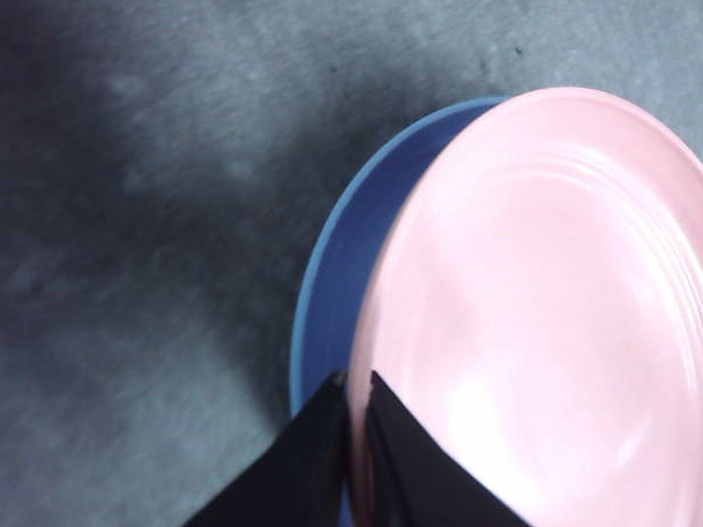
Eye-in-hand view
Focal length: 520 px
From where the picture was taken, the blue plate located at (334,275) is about 17.1 cm away.
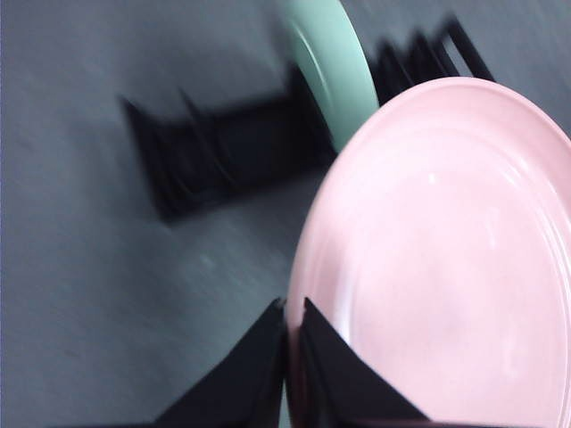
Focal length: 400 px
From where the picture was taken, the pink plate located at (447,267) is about 20.3 cm away.
